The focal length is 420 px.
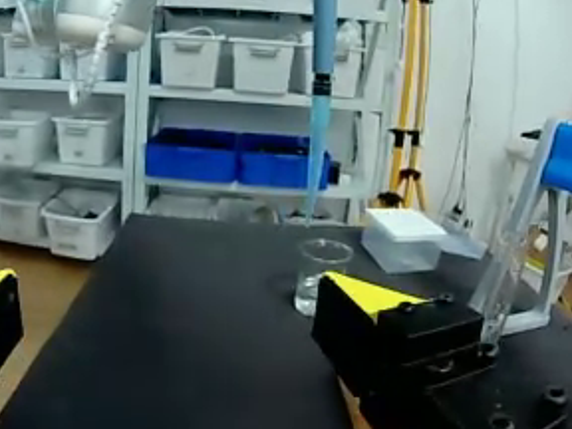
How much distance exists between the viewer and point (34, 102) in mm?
2077

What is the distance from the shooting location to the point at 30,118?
1740 millimetres

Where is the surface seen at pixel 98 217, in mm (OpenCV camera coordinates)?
(-871, 32, 1833)

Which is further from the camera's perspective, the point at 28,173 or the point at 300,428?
the point at 28,173

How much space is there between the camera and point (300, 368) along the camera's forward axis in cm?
42.7

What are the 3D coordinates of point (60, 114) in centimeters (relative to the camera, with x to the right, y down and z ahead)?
(-129.4, -56.0, 211.9)

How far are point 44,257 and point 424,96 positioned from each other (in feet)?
7.123

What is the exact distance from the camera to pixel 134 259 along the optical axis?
599 millimetres

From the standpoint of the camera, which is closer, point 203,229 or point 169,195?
point 203,229

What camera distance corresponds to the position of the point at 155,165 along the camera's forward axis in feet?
6.051

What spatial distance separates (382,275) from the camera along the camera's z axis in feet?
2.150

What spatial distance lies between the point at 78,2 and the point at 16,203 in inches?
72.90

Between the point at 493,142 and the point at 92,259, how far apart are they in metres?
2.589

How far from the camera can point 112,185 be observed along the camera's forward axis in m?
2.166

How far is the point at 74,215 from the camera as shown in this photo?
1900 mm

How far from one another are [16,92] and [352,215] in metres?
2.167

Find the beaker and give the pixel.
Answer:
(308, 285)

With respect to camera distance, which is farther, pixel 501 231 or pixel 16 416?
pixel 501 231
